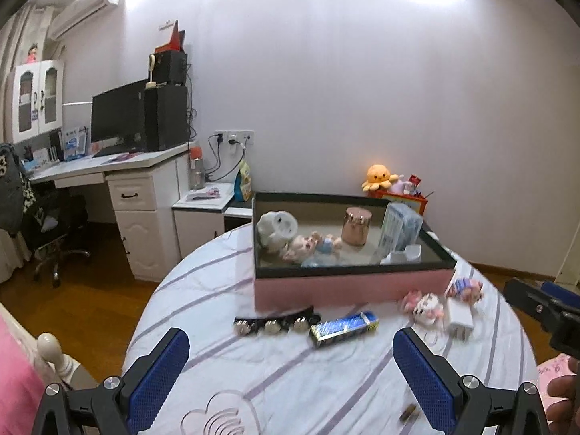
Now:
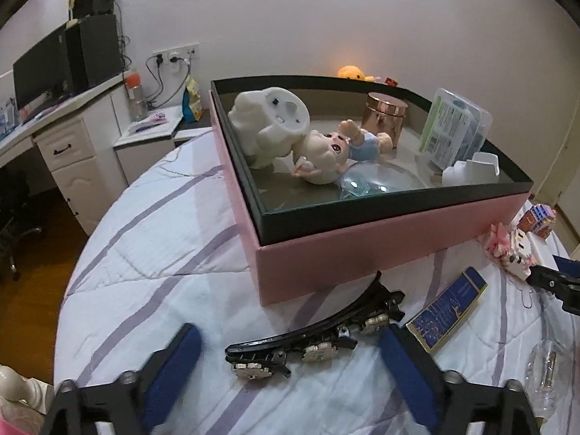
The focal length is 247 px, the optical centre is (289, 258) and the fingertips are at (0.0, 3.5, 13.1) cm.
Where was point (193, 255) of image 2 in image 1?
[230, 285]
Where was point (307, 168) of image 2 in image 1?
[291, 255]
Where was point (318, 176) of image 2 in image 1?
[297, 260]
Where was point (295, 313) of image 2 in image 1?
[268, 315]
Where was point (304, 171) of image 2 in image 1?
[289, 256]
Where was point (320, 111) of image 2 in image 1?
[320, 218]
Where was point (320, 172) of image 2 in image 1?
[297, 257]
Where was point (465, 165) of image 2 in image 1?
[391, 254]
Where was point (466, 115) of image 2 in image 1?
[401, 222]
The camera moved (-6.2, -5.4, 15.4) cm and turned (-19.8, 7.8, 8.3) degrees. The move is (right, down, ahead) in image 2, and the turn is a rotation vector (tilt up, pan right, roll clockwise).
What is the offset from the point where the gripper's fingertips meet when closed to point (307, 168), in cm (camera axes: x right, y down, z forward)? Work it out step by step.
Match in image 1: (291, 255)
Lens distortion: small
With the camera's turn undone = (291, 255) rotated by (19.8, -7.8, -8.3) degrees = (249, 168)
Disparity in x = 249 − 307 = -58 px
Pixels from centre = 249 − 289 = -40 px
Depth = (focal length × move right − pixels from centre × move ahead) / disparity = (247 × (-6.2) − (-40) × 15.4) / (-58) = (-1531.4 − (-616)) / (-58) = -915.4 / (-58) = 15.8 cm
Right of the camera ≈ 1.2 cm
Down from the camera ≈ -6.0 cm
From the fingertips = (right, down, depth) − fingertips = (1.2, -6.0, 15.8) − (0.0, 3.5, 13.1) = (1.2, -9.5, 2.7) cm
Between the fingers? no
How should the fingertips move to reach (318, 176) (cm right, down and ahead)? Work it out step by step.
Match in image 1: (297, 260)
Lens distortion: small
With the camera's turn undone = (297, 260) rotated by (19.8, -7.8, -8.3) degrees = (256, 173)
Disparity in x = 256 − 318 = -62 px
Pixels from centre = 256 − 289 = -33 px
Depth = (focal length × move right − pixels from centre × move ahead) / disparity = (247 × (-6.2) − (-33) × 15.4) / (-62) = (-1531.4 − (-508.2)) / (-62) = -1023.2 / (-62) = 16.5 cm
Right of the camera ≈ 2.0 cm
Down from the camera ≈ -5.7 cm
From the fingertips = (right, down, depth) − fingertips = (2.0, -5.7, 16.5) − (0.0, 3.5, 13.1) = (2.0, -9.2, 3.4) cm
Between the fingers? no
